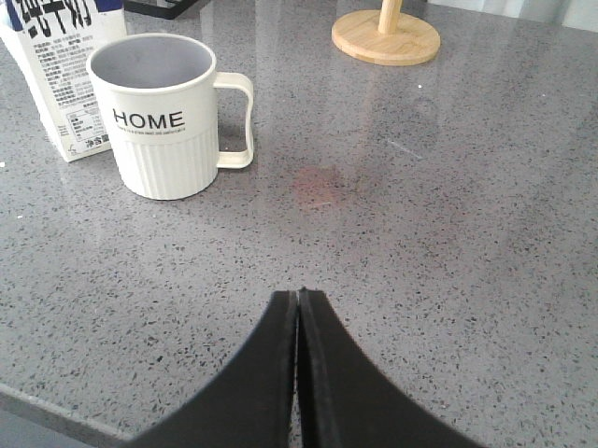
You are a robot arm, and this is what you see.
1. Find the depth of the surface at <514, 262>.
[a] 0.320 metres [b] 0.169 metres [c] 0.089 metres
a
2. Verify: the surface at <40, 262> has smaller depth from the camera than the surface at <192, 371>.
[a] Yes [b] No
b
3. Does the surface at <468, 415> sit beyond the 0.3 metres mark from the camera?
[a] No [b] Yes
a
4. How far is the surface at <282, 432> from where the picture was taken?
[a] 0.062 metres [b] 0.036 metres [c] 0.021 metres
a
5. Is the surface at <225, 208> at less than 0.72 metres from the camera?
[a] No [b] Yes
b
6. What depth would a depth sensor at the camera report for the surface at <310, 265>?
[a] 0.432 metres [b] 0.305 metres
b
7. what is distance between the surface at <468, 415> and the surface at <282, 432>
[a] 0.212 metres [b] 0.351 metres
a
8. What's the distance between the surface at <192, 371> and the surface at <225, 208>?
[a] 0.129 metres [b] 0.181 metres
a
